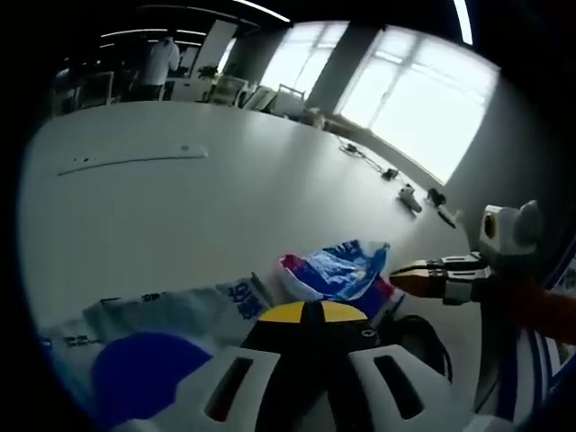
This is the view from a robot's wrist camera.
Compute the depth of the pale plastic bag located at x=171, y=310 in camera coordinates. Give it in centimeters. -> About 9.1 cm
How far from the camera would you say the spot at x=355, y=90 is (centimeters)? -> About 208.1 cm
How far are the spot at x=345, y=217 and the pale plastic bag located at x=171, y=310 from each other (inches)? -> About 11.1 in
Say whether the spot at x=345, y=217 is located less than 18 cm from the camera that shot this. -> No
